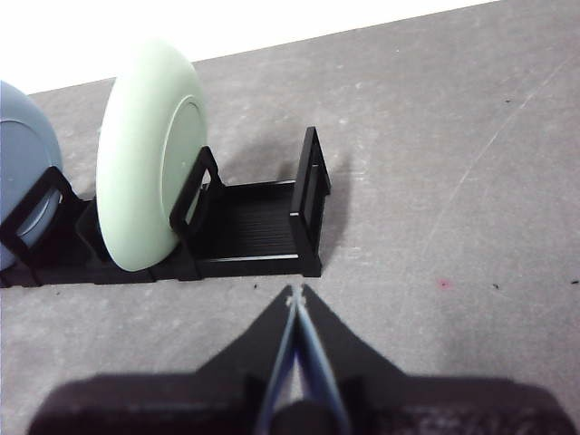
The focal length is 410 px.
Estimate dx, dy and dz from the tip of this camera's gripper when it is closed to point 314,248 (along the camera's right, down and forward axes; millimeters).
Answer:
(14, 2, 212)

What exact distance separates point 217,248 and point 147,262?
0.242 ft

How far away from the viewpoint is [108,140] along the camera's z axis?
26.5 cm

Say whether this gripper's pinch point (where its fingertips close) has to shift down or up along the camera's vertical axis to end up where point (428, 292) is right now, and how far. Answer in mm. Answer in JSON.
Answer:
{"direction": "down", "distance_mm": 34}

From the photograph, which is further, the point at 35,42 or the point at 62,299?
the point at 35,42

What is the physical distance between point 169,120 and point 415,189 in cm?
23.7

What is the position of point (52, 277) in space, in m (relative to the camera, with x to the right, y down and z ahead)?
(-0.255, 0.064, 0.427)

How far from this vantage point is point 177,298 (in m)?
0.38

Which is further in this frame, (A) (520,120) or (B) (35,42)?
(B) (35,42)

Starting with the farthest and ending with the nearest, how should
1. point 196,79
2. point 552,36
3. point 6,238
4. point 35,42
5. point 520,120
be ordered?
point 35,42, point 552,36, point 520,120, point 6,238, point 196,79

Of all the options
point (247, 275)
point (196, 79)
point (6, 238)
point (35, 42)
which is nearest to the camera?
point (196, 79)

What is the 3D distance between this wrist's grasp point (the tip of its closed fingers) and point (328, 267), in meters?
0.23

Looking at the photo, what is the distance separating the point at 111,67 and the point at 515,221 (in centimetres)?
78.8

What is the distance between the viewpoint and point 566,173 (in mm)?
369

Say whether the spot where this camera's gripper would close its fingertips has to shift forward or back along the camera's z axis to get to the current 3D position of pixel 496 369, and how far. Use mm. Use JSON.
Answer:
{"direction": "forward", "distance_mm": 136}

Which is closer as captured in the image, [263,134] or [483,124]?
[483,124]

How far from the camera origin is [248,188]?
0.44 metres

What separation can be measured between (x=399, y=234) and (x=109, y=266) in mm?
278

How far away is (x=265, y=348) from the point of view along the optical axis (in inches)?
3.47

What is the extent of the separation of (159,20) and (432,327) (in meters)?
0.71

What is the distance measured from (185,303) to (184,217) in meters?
0.08

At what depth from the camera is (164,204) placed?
0.32m

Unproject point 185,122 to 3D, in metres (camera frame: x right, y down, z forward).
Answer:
(-0.094, -0.079, 0.345)

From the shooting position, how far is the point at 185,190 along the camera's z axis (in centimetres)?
36.5

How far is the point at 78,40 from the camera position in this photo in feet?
2.58

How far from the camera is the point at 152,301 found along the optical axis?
38.4 centimetres

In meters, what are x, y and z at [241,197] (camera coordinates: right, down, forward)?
(-0.061, -0.021, 0.445)
